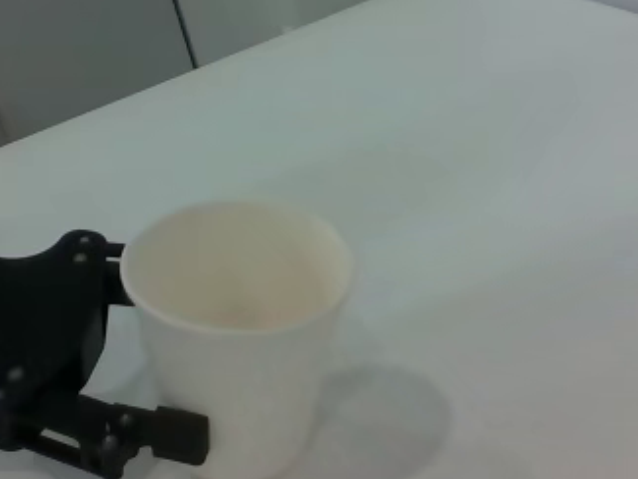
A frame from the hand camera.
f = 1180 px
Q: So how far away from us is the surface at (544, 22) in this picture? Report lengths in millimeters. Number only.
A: 741
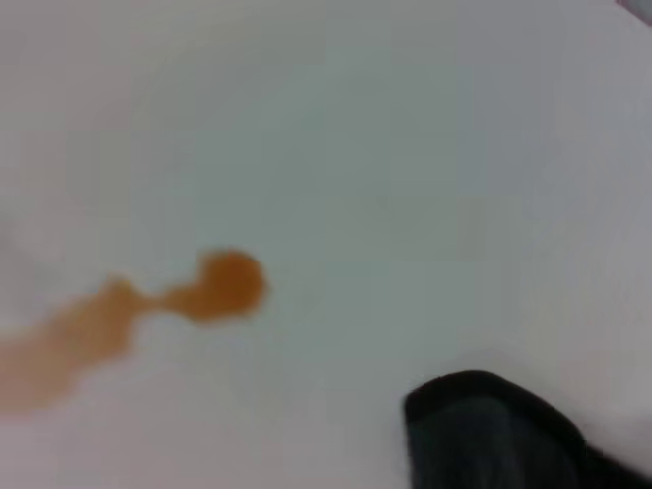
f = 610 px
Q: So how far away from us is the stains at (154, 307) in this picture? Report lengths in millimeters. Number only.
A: 249
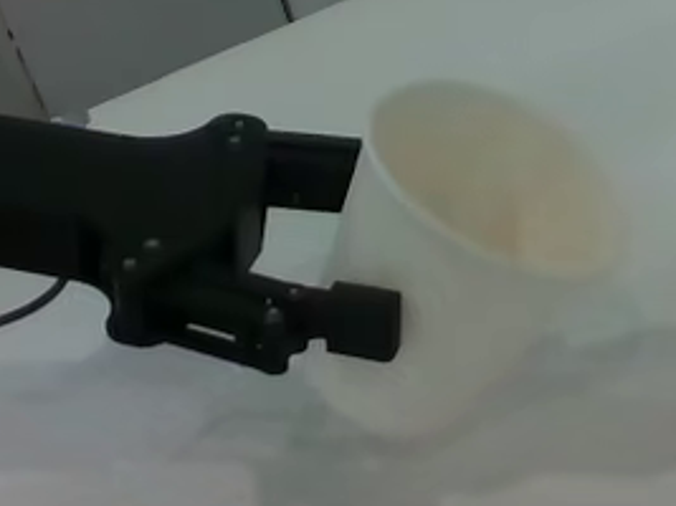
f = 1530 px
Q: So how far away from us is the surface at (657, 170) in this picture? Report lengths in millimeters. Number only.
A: 571
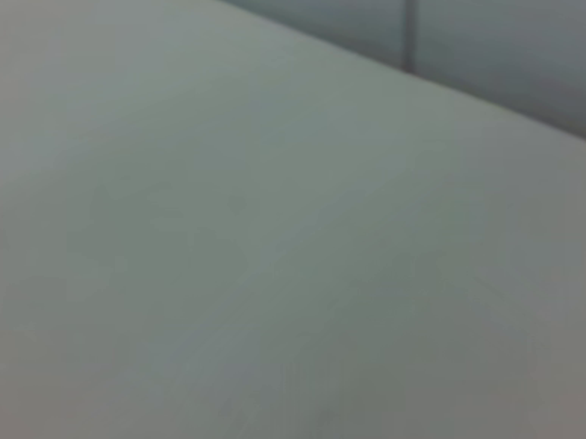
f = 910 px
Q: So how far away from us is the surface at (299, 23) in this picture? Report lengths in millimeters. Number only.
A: 522
